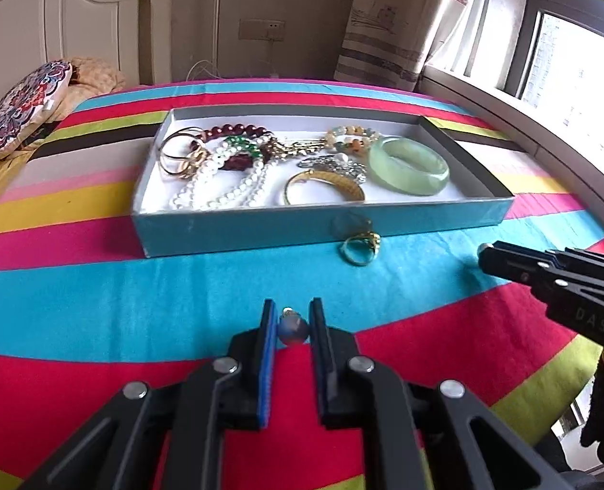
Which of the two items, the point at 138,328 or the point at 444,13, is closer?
the point at 138,328

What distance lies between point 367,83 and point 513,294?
87.8 cm

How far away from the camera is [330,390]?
72 mm

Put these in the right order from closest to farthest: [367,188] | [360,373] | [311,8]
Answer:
[360,373] → [367,188] → [311,8]

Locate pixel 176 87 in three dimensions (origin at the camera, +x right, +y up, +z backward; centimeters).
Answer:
(-21.0, 26.3, -41.3)

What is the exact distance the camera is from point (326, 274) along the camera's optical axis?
17.0 cm

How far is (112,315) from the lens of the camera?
0.425 ft

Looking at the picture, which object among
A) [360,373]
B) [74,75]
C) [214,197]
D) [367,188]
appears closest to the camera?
[360,373]

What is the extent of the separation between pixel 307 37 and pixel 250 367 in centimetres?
125.3

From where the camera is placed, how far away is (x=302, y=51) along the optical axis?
3.347ft

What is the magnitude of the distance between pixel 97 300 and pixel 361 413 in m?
0.146

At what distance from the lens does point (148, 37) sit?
77.0cm

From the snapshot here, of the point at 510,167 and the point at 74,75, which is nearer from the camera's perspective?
the point at 510,167

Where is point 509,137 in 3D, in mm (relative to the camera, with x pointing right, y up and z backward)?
(450, 227, -492)

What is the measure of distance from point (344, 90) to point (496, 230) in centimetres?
37.9

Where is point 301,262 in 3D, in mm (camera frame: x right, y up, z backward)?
(0, -10, -175)

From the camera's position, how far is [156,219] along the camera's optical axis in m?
0.142

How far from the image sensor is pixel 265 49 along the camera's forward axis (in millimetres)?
975

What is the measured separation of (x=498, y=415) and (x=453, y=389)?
0.095 meters

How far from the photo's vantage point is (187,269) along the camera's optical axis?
159 mm

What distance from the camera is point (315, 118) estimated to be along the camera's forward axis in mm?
299

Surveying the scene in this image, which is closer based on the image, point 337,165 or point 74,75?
point 337,165

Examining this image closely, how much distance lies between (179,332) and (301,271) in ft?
0.247
